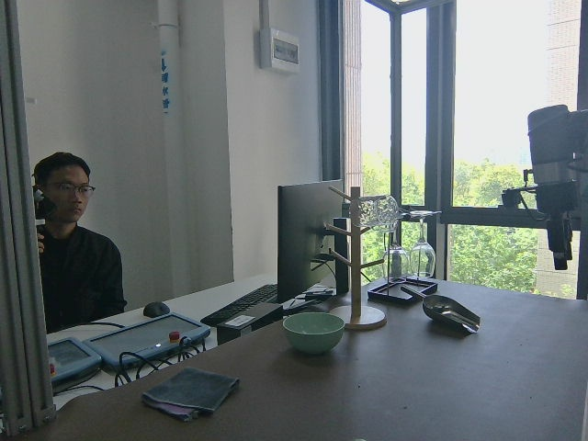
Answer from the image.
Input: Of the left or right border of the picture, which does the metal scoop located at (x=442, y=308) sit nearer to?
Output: Right.
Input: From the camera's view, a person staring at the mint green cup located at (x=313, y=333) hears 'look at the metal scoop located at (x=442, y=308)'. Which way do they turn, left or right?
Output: Right.
